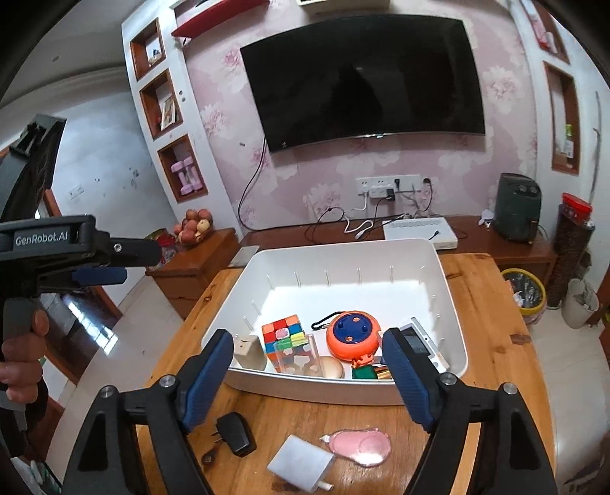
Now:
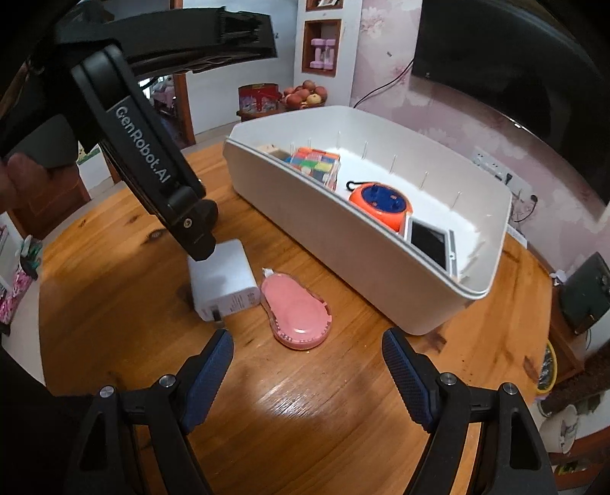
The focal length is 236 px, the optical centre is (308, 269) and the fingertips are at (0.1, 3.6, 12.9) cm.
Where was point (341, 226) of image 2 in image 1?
[358, 390]
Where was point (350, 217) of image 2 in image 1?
[359, 386]
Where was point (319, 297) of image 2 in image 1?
[369, 428]
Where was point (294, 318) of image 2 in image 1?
[367, 451]
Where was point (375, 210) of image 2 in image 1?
[355, 346]
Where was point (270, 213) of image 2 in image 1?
[284, 395]
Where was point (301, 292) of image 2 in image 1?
[358, 435]
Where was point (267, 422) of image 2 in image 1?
out of view
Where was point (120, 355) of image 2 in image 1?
out of view
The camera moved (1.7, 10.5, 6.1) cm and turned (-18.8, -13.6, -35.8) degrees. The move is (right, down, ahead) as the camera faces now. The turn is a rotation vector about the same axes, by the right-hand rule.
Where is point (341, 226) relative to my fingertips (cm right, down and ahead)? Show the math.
In image 1: (358, 390)
Lens distortion: too large to triangulate
Depth by eye ≈ 17.0 cm
Right of the camera = (x − centre x) × depth / focal length = (341 − 308) × 17.0 / 236 = 2.4 cm
Down from the camera = (y − centre y) × depth / focal length = (226 − 269) × 17.0 / 236 = -3.1 cm
From the fingertips = (right, down, depth) − fingertips = (2.4, -3.1, 17.0) − (0.1, 3.6, 12.9) = (2.3, -6.7, 4.1) cm
Between the fingers? no
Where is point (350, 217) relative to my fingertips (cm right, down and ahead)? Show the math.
In image 1: (359, 386)
Lens distortion: too large to triangulate
Depth by eye ≈ 15.6 cm
Right of the camera = (x − centre x) × depth / focal length = (350 − 308) × 15.6 / 236 = 2.8 cm
Down from the camera = (y − centre y) × depth / focal length = (217 − 269) × 15.6 / 236 = -3.4 cm
From the fingertips = (right, down, depth) − fingertips = (2.8, -3.4, 15.6) − (0.1, 3.6, 12.9) = (2.7, -7.0, 2.7) cm
Between the fingers? no
